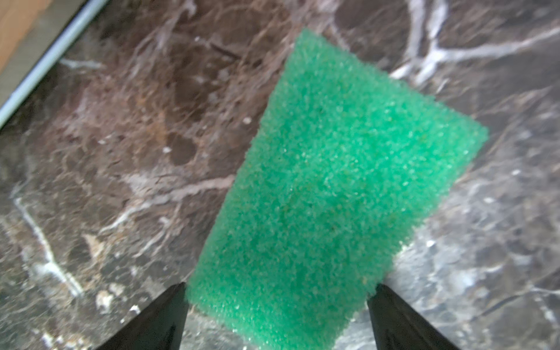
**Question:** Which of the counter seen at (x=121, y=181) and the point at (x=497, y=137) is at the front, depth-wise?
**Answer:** The point at (x=497, y=137).

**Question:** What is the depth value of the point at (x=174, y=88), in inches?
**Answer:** 3.9 inches.

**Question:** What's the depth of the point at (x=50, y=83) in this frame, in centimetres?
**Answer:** 10.9 centimetres.

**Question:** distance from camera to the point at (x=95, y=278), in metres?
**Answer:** 0.128 metres.

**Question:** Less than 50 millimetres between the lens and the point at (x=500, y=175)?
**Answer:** No.

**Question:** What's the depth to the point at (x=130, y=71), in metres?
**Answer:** 0.100 metres.

